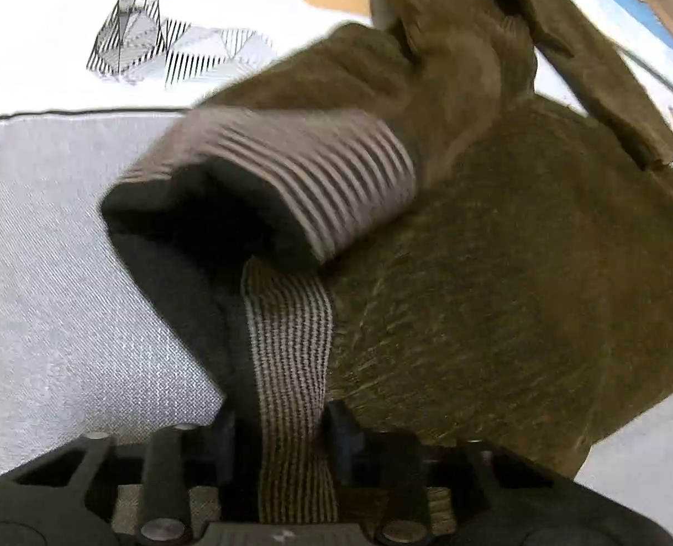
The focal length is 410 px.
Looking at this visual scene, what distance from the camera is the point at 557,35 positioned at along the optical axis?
1.222 ft

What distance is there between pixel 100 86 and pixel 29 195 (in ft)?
0.285

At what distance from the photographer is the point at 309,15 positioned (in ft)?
0.936

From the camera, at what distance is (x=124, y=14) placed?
240mm

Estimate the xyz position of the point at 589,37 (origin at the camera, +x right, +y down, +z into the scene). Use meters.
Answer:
(0.344, -0.317, 0.401)

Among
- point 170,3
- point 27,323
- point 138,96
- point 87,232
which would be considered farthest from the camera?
point 170,3

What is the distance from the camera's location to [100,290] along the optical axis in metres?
0.176

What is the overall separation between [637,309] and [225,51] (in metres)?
0.347

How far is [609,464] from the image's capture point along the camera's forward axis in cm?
22.6

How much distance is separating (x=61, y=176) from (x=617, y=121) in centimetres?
47.8

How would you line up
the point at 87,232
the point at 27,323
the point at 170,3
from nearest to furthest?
the point at 27,323
the point at 87,232
the point at 170,3

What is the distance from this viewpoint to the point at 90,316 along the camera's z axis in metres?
0.171

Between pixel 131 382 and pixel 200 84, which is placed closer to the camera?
pixel 131 382

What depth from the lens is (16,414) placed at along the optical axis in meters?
0.143

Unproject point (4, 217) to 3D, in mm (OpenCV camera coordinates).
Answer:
(-181, -36, 171)

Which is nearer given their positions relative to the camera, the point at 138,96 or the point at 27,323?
the point at 27,323

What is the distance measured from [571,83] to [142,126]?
16.33 inches

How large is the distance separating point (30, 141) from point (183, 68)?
109mm

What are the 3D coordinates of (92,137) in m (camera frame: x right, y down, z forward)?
(-0.139, -0.083, 0.201)

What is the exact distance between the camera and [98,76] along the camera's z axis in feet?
0.708

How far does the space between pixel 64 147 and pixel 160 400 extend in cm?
15.7

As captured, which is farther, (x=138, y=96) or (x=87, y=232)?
(x=138, y=96)

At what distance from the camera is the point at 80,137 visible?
199mm
